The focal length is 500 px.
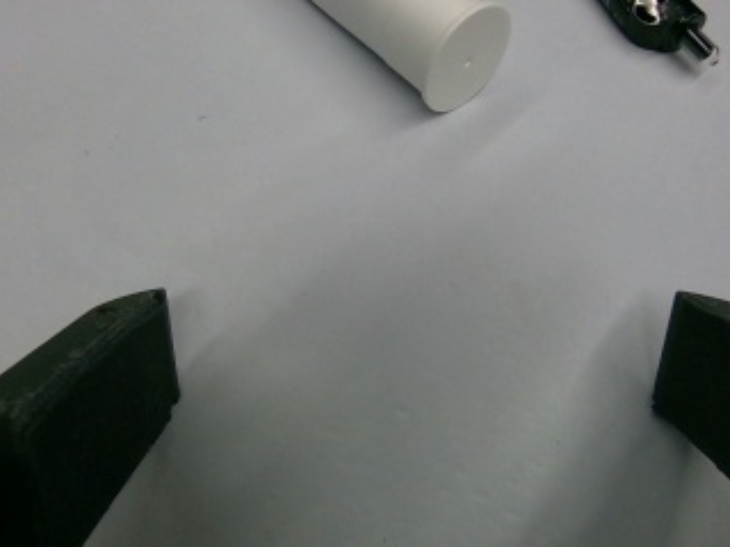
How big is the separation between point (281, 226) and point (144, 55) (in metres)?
0.071

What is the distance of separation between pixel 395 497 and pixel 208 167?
8.7 centimetres

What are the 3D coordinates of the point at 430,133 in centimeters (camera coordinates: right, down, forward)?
(1.7, -3.6, 12.6)

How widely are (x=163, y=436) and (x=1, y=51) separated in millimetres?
124

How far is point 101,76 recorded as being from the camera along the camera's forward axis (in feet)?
0.448

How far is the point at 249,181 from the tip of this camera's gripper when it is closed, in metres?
0.050

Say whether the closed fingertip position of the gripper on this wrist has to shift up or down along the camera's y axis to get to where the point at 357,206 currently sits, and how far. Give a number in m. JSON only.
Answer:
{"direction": "up", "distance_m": 0.023}

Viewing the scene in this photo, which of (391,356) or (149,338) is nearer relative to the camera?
(149,338)

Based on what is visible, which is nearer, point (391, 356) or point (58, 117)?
point (391, 356)

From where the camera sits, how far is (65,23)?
146mm

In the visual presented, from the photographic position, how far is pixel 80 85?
5.33 inches

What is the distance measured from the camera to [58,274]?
0.110 metres

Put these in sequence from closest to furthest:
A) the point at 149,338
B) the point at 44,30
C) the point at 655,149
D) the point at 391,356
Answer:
the point at 149,338 → the point at 391,356 → the point at 655,149 → the point at 44,30

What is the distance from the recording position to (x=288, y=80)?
0.135m

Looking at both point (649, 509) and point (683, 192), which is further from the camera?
point (683, 192)

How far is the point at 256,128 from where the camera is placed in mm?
128

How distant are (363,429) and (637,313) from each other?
0.205 ft

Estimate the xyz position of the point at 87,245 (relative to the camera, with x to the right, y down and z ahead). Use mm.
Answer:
(-63, -7, 114)

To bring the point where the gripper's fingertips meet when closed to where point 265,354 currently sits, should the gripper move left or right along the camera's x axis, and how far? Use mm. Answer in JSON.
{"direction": "left", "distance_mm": 31}

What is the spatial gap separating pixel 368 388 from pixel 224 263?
0.043 metres

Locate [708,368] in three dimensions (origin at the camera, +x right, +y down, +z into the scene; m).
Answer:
(0.052, 0.014, 0.074)

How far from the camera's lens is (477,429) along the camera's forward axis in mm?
94

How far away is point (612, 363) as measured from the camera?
0.099m

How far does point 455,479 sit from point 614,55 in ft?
0.401

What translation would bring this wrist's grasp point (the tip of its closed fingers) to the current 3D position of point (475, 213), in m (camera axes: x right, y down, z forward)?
(0.015, -0.022, 0.002)

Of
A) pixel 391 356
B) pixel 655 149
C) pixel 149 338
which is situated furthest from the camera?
pixel 655 149

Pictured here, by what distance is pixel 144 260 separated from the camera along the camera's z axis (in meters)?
0.112
